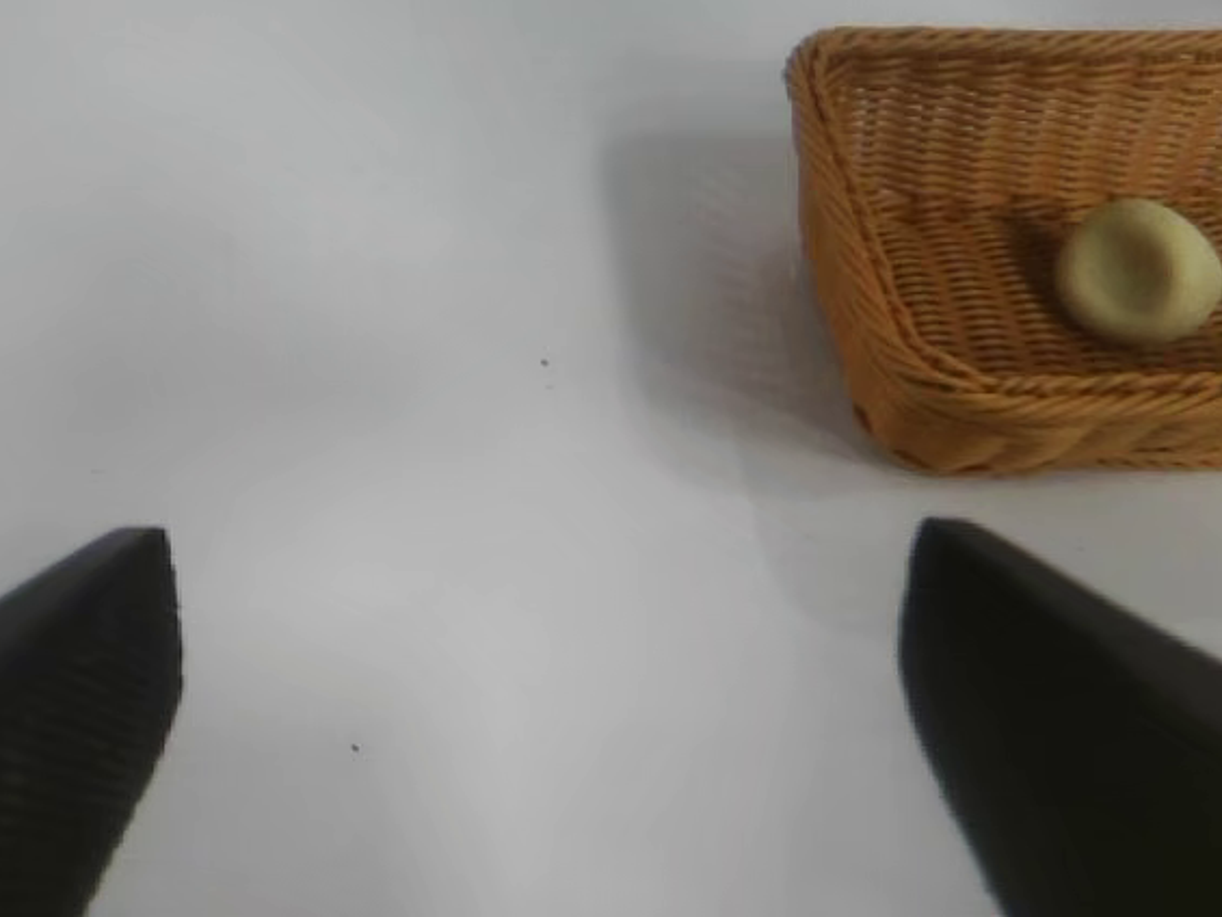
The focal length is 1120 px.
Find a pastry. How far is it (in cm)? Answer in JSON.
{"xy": [1140, 269], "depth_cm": 44.7}
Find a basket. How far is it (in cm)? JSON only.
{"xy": [866, 293], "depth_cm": 37.5}
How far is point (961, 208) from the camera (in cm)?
50.9
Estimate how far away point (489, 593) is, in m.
0.392
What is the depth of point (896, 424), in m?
0.381
